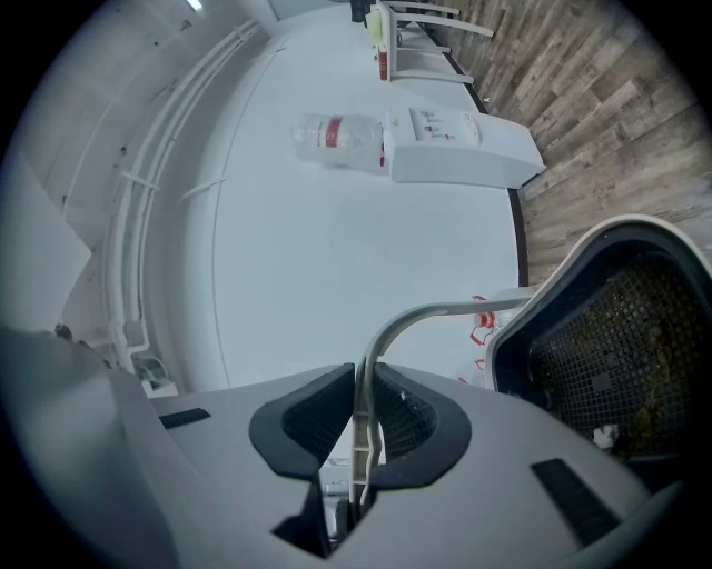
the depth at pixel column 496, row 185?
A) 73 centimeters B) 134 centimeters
A
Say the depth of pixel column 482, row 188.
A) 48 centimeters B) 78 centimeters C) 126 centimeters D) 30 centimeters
B
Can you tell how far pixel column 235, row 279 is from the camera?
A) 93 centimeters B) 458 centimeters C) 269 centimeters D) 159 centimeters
A
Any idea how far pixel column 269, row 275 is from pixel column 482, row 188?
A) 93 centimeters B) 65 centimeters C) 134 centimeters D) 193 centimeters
C
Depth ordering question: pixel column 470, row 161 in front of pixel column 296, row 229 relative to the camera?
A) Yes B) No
A
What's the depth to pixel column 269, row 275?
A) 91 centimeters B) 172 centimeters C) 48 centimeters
A
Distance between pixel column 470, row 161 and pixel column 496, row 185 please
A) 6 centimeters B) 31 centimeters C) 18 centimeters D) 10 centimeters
B
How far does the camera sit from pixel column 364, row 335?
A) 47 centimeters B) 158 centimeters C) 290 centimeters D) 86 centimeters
D
